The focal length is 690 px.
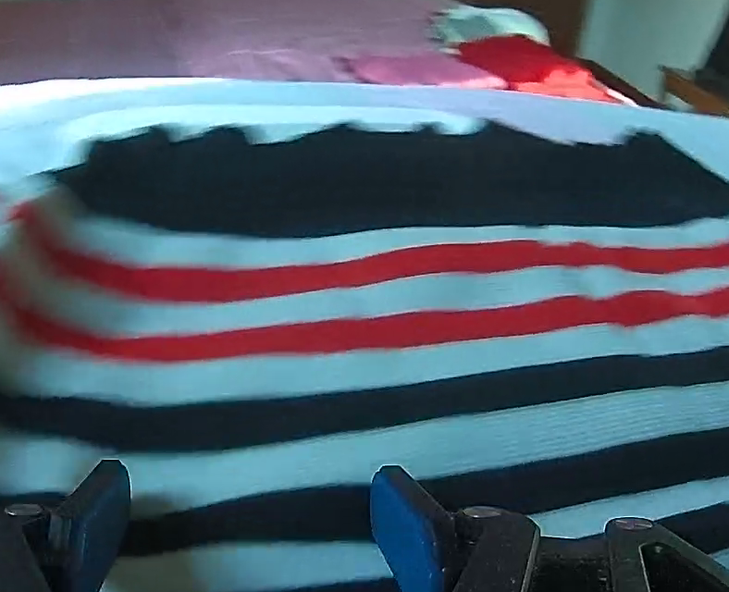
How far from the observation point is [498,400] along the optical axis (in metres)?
0.217

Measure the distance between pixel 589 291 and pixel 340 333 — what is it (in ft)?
0.356

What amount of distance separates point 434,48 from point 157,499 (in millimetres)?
1490

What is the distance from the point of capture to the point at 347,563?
0.160 meters

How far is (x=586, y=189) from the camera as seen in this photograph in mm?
350

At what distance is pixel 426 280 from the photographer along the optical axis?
257 millimetres

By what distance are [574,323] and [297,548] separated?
0.466ft

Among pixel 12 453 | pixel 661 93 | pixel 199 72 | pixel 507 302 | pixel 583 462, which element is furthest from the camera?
pixel 661 93

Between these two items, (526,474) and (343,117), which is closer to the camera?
(526,474)

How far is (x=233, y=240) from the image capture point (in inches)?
10.30

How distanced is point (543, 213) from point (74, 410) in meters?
0.228

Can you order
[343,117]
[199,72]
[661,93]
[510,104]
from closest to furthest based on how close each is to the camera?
[343,117] < [510,104] < [199,72] < [661,93]

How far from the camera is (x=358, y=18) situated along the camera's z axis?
1.636m

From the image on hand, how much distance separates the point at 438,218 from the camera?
297 mm

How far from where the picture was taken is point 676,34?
3017mm

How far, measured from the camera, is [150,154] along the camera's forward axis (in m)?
0.308

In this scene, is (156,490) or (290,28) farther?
(290,28)

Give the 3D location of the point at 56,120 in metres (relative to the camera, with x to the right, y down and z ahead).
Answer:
(-0.165, -0.098, 0.342)

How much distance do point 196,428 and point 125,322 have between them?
5.1cm

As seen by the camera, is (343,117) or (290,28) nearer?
(343,117)

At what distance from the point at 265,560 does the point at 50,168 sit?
0.217 m

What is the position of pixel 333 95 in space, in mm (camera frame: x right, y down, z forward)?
(-17, -127, 427)

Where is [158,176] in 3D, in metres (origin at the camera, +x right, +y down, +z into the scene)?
(-0.089, -0.053, 0.290)
